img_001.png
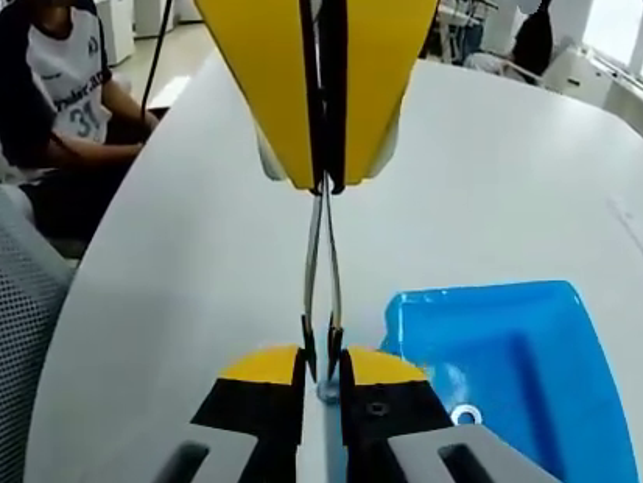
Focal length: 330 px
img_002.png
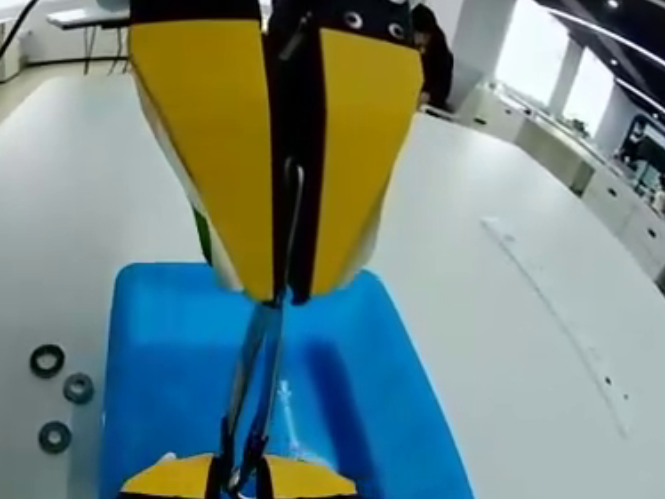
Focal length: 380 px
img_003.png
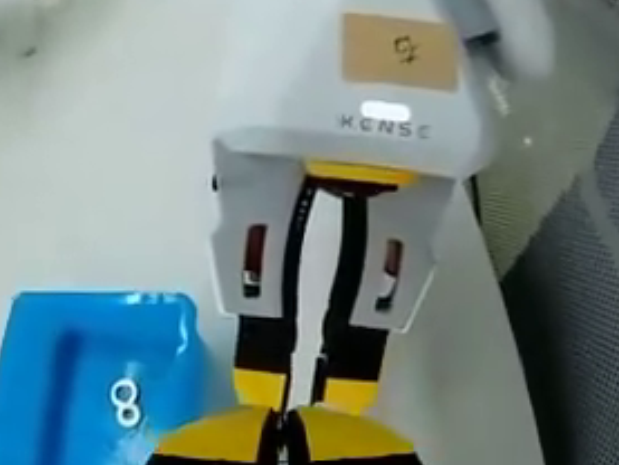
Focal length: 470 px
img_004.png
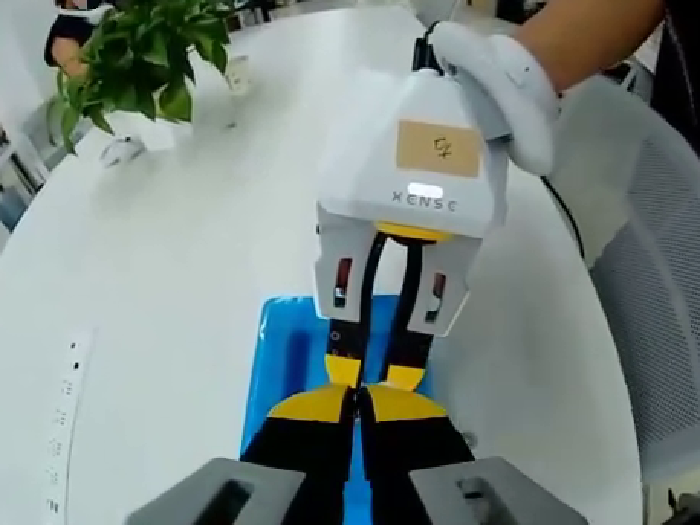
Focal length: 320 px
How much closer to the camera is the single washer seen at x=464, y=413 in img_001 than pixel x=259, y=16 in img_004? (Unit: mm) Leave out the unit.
1190
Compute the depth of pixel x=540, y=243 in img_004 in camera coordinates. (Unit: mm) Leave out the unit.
304
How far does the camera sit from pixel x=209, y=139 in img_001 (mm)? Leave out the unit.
310
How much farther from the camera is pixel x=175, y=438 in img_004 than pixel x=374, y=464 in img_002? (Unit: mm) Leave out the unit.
78
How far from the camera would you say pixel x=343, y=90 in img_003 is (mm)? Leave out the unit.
92
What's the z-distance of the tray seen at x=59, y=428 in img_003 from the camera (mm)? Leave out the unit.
253
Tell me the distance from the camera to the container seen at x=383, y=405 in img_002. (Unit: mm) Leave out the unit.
160
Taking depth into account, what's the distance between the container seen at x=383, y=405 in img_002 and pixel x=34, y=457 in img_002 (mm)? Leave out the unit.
158
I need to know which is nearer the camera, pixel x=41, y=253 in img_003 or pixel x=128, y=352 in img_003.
pixel x=128, y=352 in img_003
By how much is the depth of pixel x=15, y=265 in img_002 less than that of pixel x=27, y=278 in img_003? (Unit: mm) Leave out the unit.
149
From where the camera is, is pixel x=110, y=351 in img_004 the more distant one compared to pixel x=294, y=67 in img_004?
No
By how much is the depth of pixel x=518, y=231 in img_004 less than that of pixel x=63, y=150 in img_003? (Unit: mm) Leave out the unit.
88
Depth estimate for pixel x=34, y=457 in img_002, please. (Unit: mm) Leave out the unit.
103
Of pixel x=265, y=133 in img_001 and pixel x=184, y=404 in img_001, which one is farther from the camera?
pixel x=184, y=404 in img_001
